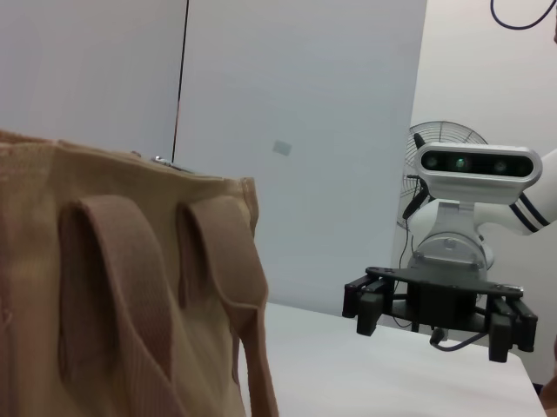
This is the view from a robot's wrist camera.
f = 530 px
**Find the difference in distance from the camera, point (516,13) versus point (206,31).
a) 3.1 m
b) 0.8 m
c) 1.6 m
d) 0.4 m**
c)

**Find the difference in distance from the camera, point (418,108) versus point (53,29).
a) 1.2 m
b) 2.0 m**
b)

**Find the difference in distance from the camera, point (527,246) versus point (305,234).
a) 2.5 m
b) 1.1 m
c) 0.8 m
d) 1.7 m**
d)

**If you stretched a string from point (516,13) straight to point (53,29), how long would it be?
a) 4.8 m
b) 9.5 m
c) 2.5 m
d) 18.8 m**
c)

**How far is point (527,246) to point (418,108)?
a) 0.9 m
b) 1.6 m
c) 0.5 m
d) 2.9 m**
a)

**Say the depth of point (522,268).
a) 4.6 m
b) 2.6 m
c) 1.5 m
d) 0.8 m**
b)

